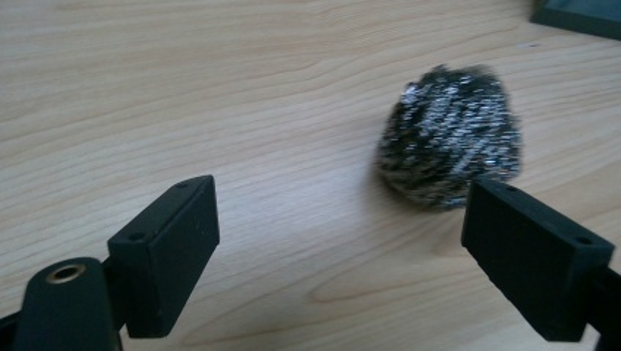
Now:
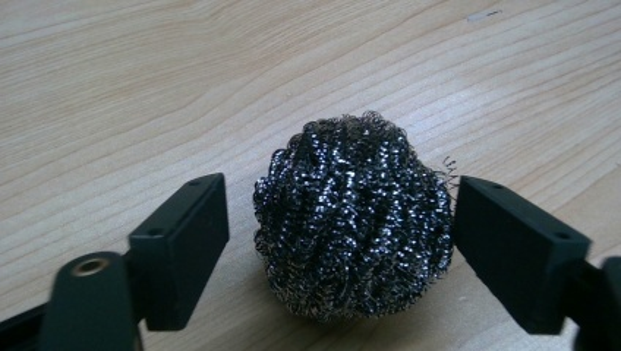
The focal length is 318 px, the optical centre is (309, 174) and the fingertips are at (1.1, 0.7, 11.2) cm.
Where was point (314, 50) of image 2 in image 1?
[401, 47]
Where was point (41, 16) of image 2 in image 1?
out of view
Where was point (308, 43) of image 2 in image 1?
[396, 42]
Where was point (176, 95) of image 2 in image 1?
[296, 60]
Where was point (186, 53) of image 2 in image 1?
[304, 33]
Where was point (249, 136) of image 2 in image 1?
[353, 95]
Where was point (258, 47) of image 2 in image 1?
[359, 39]
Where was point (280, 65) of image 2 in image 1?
[376, 53]
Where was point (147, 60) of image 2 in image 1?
[273, 33]
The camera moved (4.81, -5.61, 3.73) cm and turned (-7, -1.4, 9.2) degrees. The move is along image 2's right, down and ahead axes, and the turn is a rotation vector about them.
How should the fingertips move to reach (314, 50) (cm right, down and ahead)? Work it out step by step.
Match in image 1: (401, 47)
Lens distortion: small
Without the rotation = (401, 47) rotated by (7, 1.4, -9.2) degrees = (389, -17)
Parallax in x = 389 − 314 = 75 px
Pixels from centre = 389 − 309 = 80 px
Depth = (focal length × move right − pixels from centre × move ahead) ÷ parallax = (318 × 4.81 − 80 × 3.73) ÷ 75 = (1529.58 − 298.4) ÷ 75 = 1231.18 ÷ 75 = 16.4 cm
Right of the camera = (x − centre x) × depth ÷ focal length = (314 − 309) × 16.4 ÷ 318 = 0.3 cm
Down from the camera = (y − centre y) × depth ÷ focal length = (50 − 174) × 16.4 ÷ 318 = -6.4 cm
From the fingertips = (right, down, depth) − fingertips = (0.3, -6.4, 16.4) − (1.1, 0.7, 11.2) = (-0.8, -7.1, 5.2) cm
Between the fingers? no
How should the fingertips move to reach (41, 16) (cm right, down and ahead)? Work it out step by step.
Match in image 1: out of view, so can't triangulate
Depth by eye ≈ 17.7 cm
Right of the camera = (x − centre x) × depth ÷ focal length = (41 − 309) × 17.7 ÷ 318 = -14.9 cm
Down from the camera = (y − centre y) × depth ÷ focal length = (16 − 174) × 17.7 ÷ 318 = -8.8 cm
From the fingertips = (right, down, depth) − fingertips = (-14.9, -8.8, 17.7) − (1.1, 0.7, 11.2) = (-16.0, -9.5, 6.5) cm
Between the fingers? no
